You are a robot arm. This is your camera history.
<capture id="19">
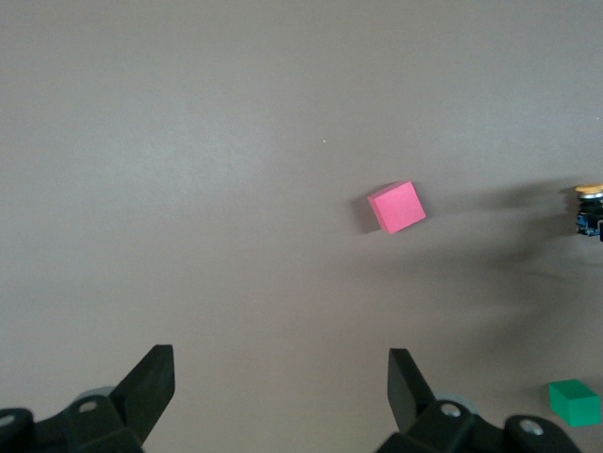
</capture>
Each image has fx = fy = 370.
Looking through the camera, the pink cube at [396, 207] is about 53.9 centimeters away.
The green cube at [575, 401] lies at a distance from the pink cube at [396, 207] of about 43.7 centimeters.
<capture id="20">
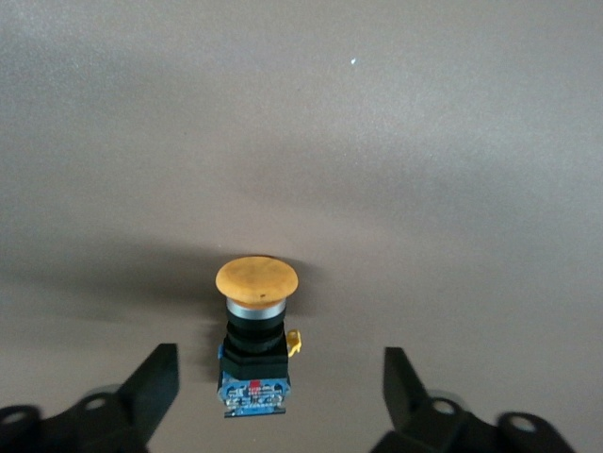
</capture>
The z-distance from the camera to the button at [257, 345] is 17.5 centimeters.
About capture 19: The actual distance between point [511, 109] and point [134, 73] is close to 60.0 centimeters.
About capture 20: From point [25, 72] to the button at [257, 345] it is 15.4 centimeters.
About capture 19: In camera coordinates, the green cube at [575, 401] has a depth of 58.7 centimeters.
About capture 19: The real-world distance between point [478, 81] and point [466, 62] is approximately 3.5 centimeters.
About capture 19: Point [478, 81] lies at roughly 56.8 centimeters from the camera.
